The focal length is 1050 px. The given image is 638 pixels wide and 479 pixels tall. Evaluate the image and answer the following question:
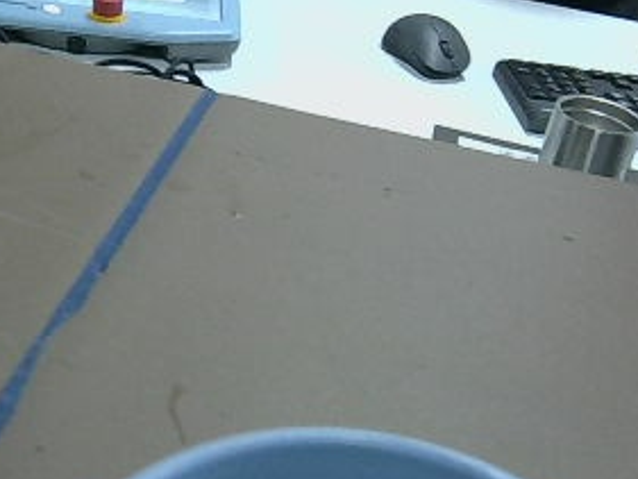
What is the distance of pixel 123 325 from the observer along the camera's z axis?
0.447m

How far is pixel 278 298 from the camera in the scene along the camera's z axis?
487 mm

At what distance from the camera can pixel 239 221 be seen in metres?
0.538

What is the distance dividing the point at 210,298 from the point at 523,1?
0.944m

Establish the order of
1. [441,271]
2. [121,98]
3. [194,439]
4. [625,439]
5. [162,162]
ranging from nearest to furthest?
1. [194,439]
2. [625,439]
3. [441,271]
4. [162,162]
5. [121,98]

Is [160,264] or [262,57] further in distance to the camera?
[262,57]

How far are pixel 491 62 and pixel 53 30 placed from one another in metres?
0.453

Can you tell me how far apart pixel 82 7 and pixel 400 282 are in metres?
0.555

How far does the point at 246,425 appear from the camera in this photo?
40.9 cm

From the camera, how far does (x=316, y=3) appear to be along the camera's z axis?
3.838 ft

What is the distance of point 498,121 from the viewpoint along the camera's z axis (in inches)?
38.50

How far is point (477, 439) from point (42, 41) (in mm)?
637

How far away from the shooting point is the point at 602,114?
0.718m

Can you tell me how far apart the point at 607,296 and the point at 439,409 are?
14.6 centimetres

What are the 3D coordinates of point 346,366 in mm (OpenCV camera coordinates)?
(11, 55, 454)

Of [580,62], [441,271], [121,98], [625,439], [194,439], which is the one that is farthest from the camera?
[580,62]

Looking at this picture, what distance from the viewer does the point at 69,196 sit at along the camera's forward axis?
0.529m

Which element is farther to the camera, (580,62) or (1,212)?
(580,62)

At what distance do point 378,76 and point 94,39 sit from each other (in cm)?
27.4

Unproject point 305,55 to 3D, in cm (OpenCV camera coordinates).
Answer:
(-1.4, -18.0, 103.2)

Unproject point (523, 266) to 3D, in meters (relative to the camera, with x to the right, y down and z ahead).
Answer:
(0.104, 0.014, 0.552)

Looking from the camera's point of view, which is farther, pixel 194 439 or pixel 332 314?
pixel 332 314

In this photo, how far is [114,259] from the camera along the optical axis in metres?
0.487
